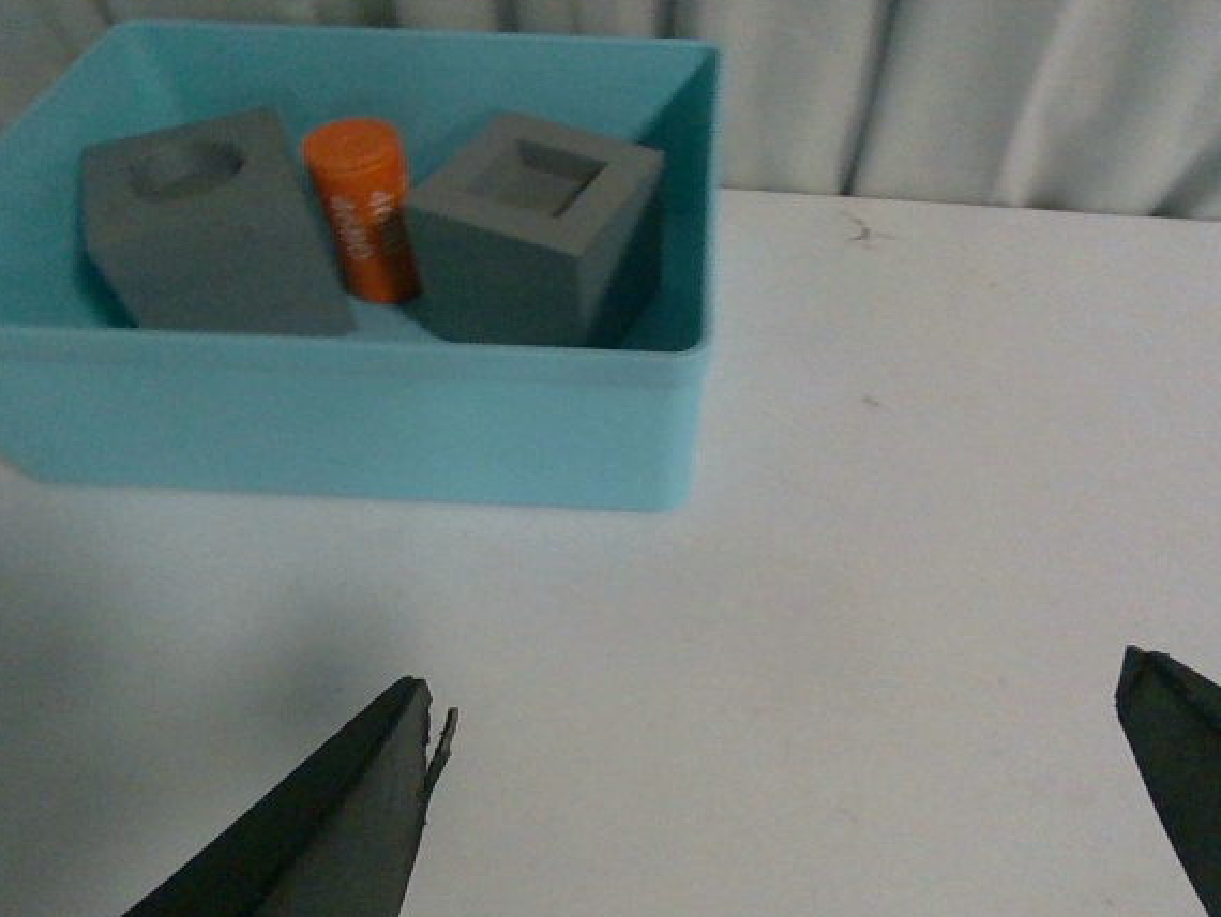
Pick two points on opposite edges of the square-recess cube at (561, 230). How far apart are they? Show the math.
Real size ≈ 11.9 cm
Endpoints: (407, 224), (661, 235)
Apparent size = √((661 − 407)² + (235 − 224)²) = 254 px
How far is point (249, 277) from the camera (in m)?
0.386
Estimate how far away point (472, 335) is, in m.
0.414
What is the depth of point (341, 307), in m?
0.420
